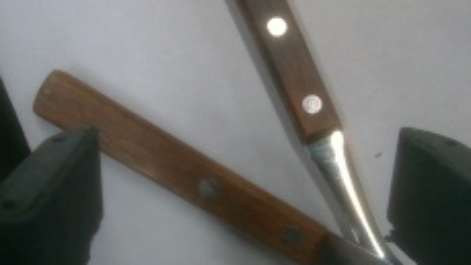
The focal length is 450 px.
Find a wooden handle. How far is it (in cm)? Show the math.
Pixel: (70, 105)
Opposite edges: (42, 88), (319, 247)
Span in pixels = sqrt((319 - 42)**2 + (247 - 88)**2) = 319 px
Real span ~ 10.0 cm
Depth = focal length * real span / span in pixels = 450 * 10.0 / 319 = 14.1 cm
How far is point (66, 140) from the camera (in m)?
0.091
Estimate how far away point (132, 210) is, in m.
0.147
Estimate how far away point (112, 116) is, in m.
0.142
